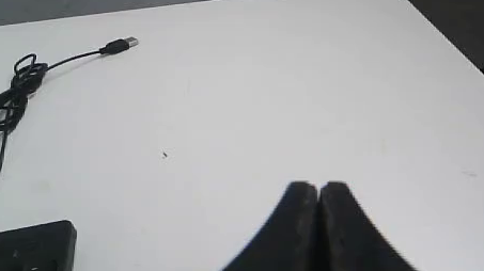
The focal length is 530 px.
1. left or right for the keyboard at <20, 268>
left
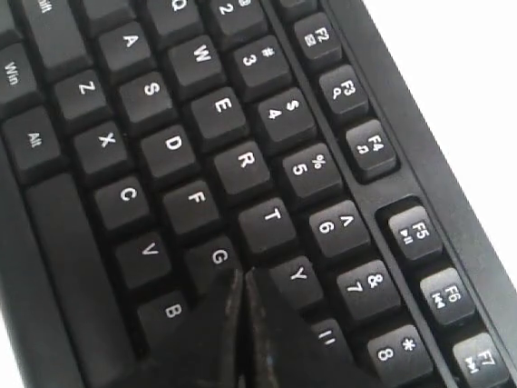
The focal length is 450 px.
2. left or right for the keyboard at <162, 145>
left
